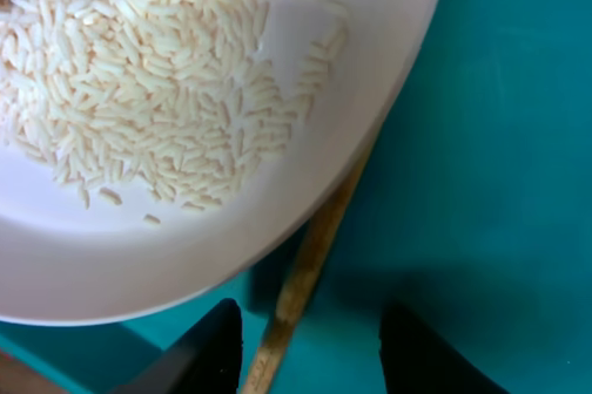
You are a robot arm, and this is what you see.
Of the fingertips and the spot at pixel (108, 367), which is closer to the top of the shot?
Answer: The fingertips are closer to the top edge than the spot at pixel (108, 367).
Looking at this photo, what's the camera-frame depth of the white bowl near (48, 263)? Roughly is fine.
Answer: Its depth is about 10 centimeters.
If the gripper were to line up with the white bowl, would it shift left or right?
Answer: I'm going with left.
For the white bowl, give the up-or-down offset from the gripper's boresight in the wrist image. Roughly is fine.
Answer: Approximately 1 centimeter up.
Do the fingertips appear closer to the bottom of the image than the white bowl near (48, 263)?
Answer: Yes.
